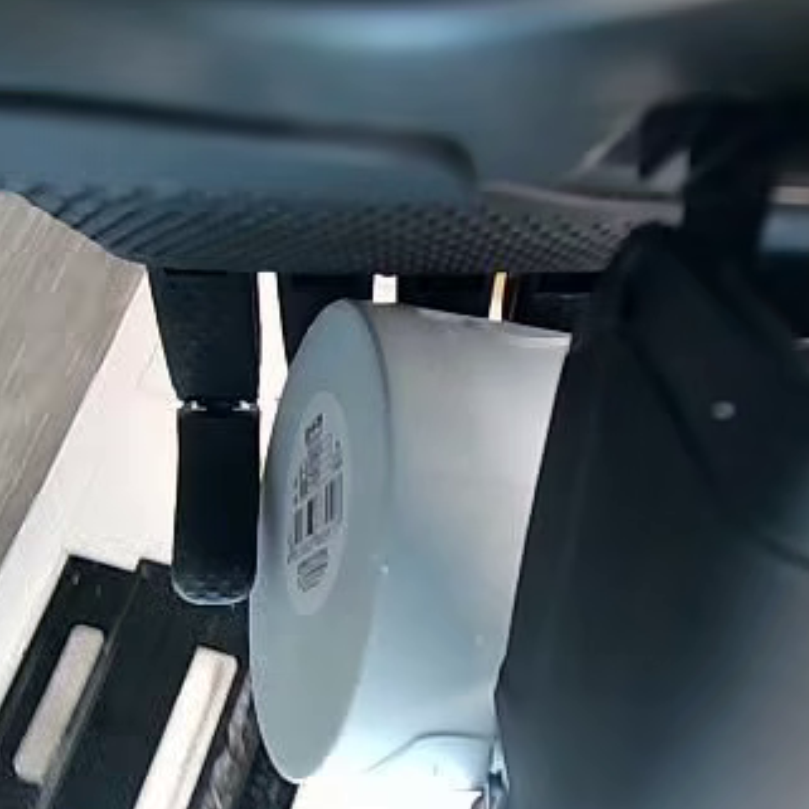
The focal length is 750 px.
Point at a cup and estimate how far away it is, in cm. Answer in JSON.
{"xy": [399, 530], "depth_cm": 8.2}
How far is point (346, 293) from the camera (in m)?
0.13
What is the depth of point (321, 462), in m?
0.11
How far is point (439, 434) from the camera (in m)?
0.09
